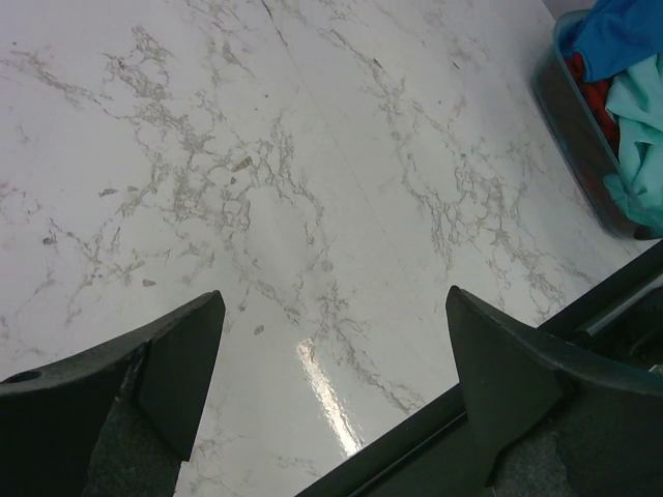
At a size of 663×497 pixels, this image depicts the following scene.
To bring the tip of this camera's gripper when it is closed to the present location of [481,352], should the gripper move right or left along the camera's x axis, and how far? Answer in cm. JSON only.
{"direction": "right", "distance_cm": 4.3}

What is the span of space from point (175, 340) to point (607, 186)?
0.599m

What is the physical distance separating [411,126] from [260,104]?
189 mm

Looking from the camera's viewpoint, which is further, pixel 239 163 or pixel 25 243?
pixel 239 163

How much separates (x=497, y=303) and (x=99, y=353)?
1.480ft

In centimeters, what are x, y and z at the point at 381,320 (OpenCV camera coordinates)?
(4.5, 7.2, 41.4)

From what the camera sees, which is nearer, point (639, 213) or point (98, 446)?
point (98, 446)

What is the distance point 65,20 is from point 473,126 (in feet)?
1.577

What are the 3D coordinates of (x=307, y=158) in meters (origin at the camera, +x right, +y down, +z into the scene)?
(-0.033, -0.099, 0.442)

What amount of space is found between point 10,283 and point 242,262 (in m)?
0.182

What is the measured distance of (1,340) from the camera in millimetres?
303

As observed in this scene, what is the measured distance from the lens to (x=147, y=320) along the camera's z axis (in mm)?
341

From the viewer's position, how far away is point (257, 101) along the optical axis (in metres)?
0.443

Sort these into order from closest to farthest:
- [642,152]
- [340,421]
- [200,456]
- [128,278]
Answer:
[200,456], [128,278], [340,421], [642,152]

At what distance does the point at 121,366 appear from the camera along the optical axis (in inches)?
3.24

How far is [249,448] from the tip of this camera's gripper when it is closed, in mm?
250

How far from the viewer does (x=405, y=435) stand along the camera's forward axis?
0.387 metres

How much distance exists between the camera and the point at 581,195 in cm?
57.8

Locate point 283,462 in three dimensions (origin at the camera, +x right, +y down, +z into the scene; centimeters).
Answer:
(-4.6, 18.1, 34.4)

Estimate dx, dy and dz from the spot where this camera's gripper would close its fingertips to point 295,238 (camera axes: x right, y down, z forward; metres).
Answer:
(-0.040, -0.030, 0.260)

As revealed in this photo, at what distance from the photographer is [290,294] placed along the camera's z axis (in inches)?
15.34

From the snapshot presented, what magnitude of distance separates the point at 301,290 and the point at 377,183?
0.512 feet

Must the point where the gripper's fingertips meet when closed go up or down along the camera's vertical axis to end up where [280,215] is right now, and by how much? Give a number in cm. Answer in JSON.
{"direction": "up", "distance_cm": 5.3}

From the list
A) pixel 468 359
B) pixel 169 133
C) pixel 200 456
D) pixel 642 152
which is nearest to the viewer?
pixel 468 359

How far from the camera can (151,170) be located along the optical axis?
0.381 meters

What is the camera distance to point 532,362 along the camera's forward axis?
0.085 m

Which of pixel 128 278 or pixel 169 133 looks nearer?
pixel 128 278
